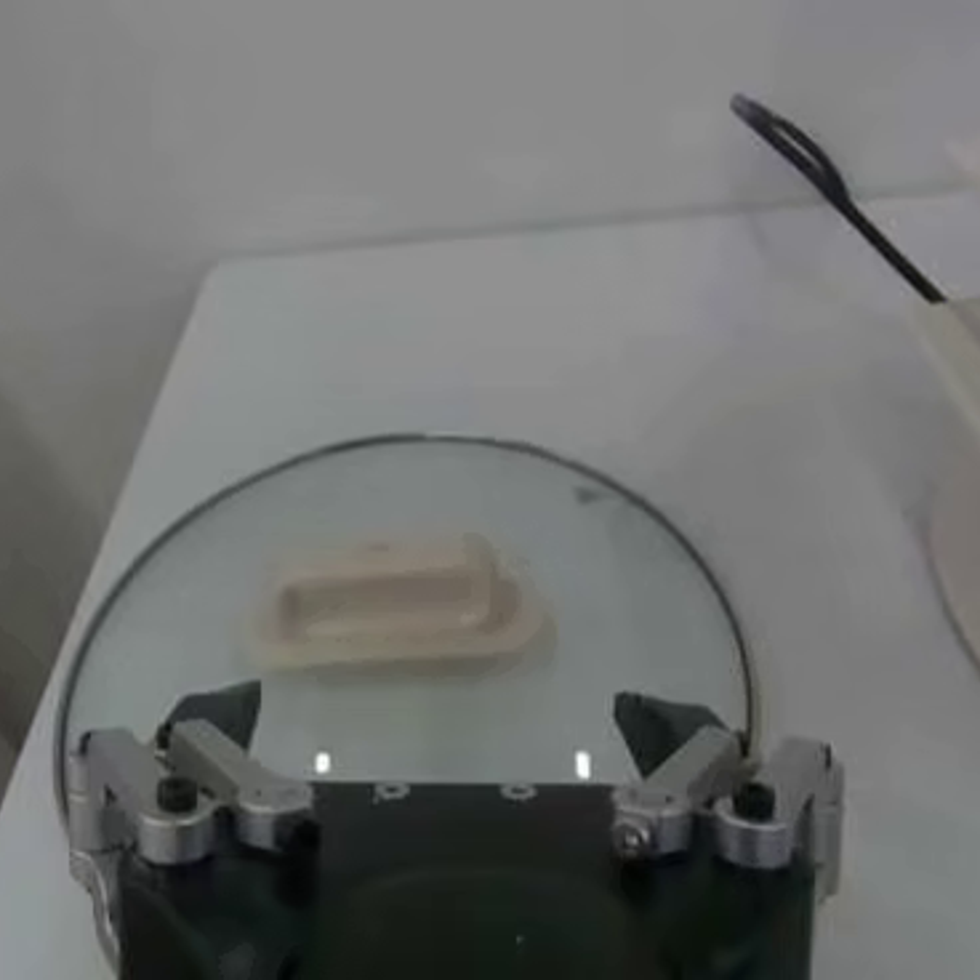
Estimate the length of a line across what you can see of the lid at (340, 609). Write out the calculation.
True size ≈ 27.0 cm
Endpoints: (102, 609), (728, 609)
Apparent size = 728 - 102 = 626 px
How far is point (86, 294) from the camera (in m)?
0.637
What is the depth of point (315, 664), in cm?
35.2
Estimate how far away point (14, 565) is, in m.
0.830
